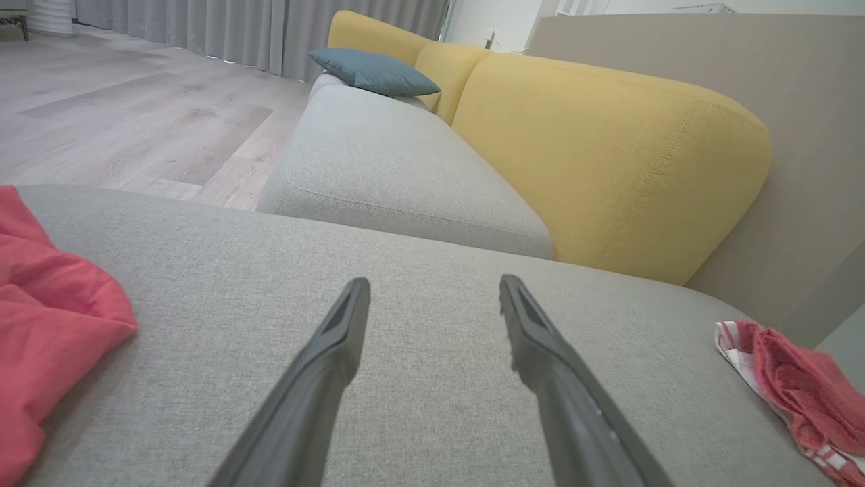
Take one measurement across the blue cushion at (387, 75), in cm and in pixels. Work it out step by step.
Actual size ≈ 65.1 cm
Endpoints: (309, 54), (440, 90)
Size in the image = √((440 − 309)² + (90 − 54)²) = 136 px
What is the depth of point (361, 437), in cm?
17.2
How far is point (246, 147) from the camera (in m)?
1.400
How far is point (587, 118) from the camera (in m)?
0.706
